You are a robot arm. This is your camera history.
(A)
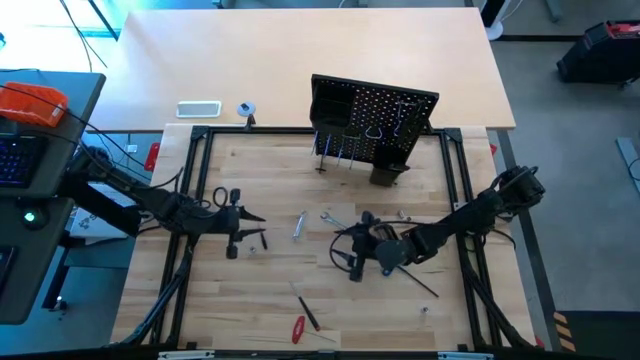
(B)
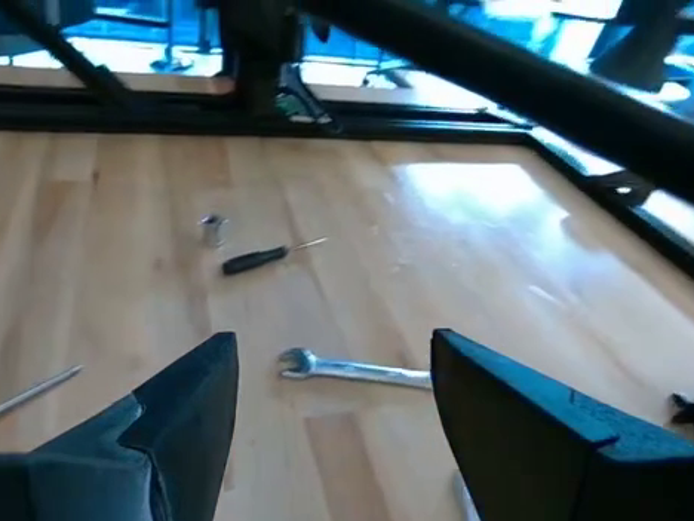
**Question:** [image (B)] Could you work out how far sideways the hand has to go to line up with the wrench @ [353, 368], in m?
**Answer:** 0.028 metres right

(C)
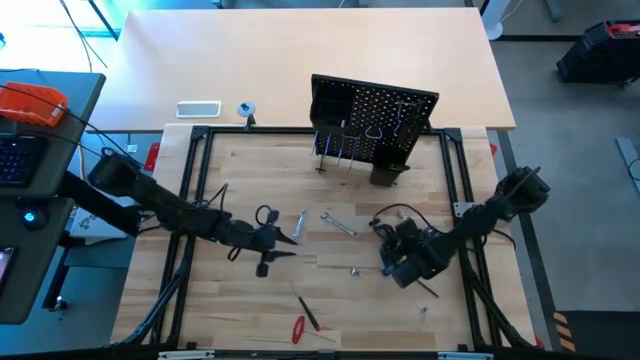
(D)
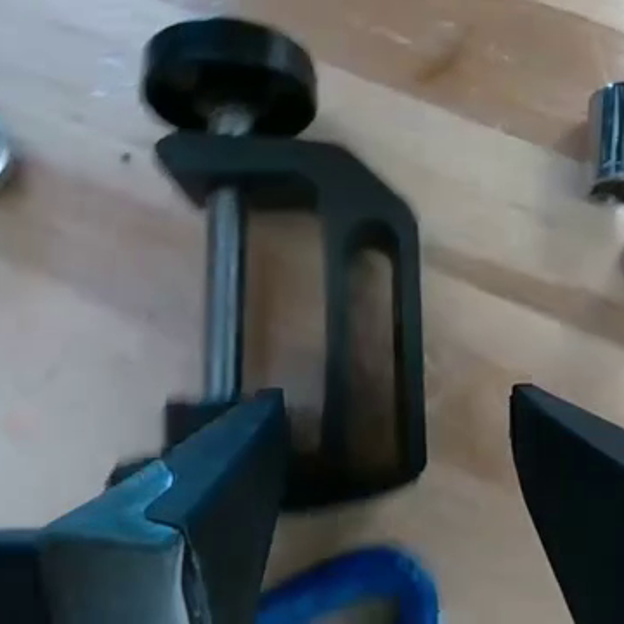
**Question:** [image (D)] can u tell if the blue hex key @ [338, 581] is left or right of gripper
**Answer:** left

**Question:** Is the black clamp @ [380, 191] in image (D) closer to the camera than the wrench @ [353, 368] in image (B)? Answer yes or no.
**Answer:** yes

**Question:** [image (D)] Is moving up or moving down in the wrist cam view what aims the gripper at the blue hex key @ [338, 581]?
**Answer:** down

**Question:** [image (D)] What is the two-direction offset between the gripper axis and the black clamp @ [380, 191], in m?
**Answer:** 0.004 metres left, then 0.038 metres up

